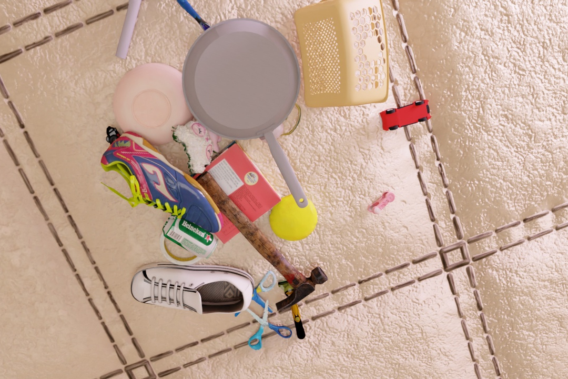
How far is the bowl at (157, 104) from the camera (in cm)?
85.1
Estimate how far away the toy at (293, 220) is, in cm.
93.7
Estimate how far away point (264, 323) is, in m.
1.002
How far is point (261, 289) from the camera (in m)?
0.988
